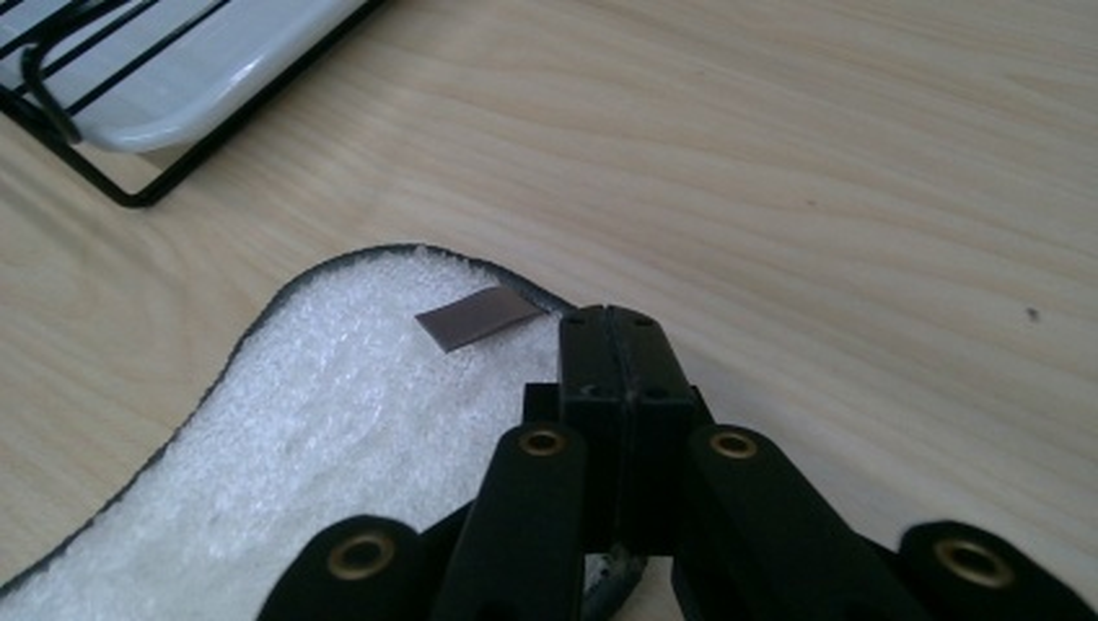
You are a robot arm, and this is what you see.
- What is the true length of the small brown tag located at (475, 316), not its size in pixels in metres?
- 0.022 m
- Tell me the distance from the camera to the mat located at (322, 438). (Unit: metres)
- 0.123 m
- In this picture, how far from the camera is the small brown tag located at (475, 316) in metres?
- 0.121 m
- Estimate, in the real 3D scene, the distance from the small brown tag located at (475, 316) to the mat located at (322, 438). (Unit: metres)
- 0.043 m
